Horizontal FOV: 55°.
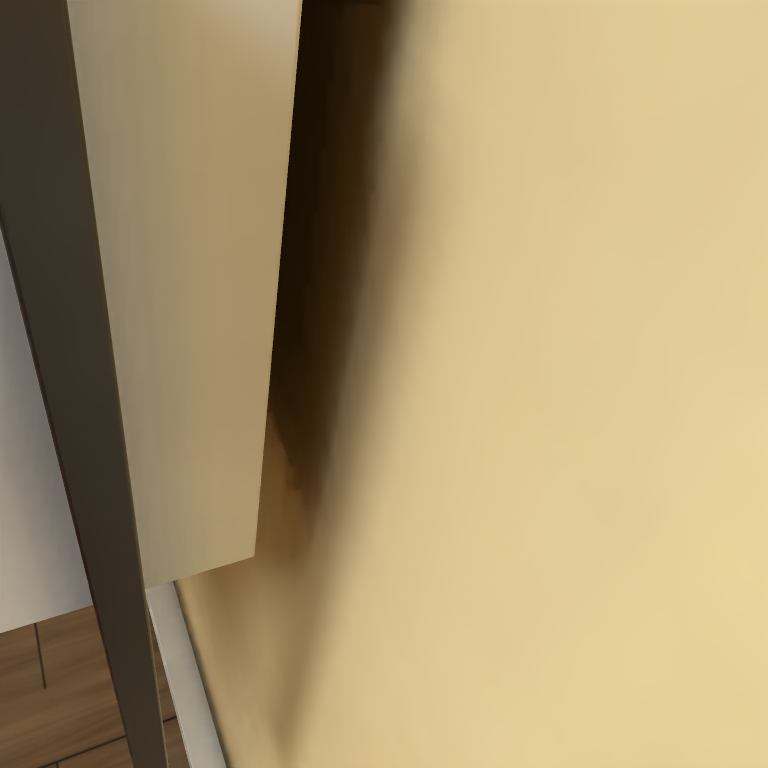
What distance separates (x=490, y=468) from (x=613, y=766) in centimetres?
9.6

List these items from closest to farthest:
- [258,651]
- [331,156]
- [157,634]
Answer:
[331,156]
[258,651]
[157,634]

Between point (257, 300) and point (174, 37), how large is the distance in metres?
0.106

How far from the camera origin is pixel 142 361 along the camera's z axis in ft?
0.938

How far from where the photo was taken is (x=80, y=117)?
0.537 ft

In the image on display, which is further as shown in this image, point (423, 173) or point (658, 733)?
point (423, 173)

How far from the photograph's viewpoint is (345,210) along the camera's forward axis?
31.5 centimetres

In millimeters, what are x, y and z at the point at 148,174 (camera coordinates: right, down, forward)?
(-74, -66, 230)

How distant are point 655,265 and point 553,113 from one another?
5.0 centimetres

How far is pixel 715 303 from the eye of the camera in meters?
0.152

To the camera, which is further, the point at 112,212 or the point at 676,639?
the point at 112,212

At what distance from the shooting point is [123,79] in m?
0.206

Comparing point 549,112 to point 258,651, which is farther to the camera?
point 258,651

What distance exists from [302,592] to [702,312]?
1.359ft

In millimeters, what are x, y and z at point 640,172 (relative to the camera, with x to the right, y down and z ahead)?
(57, -47, 163)

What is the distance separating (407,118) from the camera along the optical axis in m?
0.251

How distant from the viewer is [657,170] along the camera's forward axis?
0.159 metres

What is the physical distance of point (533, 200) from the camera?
0.199 metres

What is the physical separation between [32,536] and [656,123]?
1.018ft

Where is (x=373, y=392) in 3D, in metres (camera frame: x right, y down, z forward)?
(-0.005, 0.004, 0.327)

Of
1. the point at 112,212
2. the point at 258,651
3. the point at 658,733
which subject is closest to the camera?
the point at 658,733

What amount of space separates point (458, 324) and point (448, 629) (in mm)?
135

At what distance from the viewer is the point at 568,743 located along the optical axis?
0.238 m
